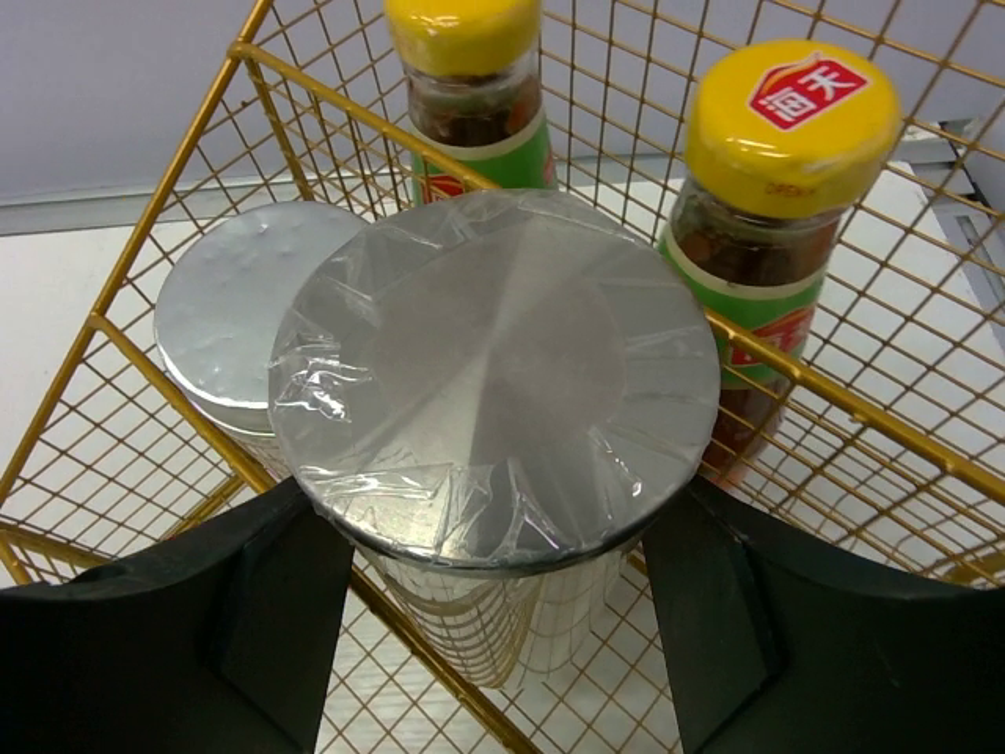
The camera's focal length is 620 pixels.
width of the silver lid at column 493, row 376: 7 cm
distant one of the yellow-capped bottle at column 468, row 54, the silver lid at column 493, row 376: the yellow-capped bottle
